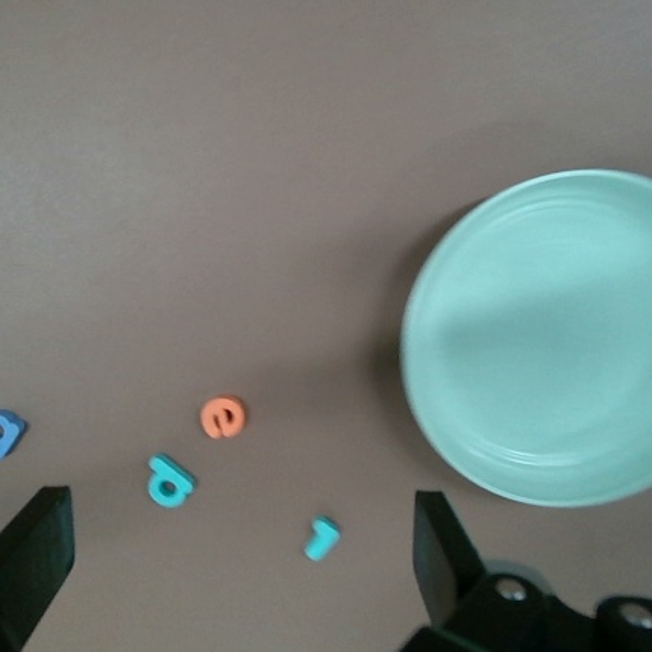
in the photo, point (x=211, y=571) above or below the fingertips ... below
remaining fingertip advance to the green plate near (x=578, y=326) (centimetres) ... 19.2
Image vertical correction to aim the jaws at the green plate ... up
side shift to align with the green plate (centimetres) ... 18.9 right
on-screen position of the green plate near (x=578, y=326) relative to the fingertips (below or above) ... above
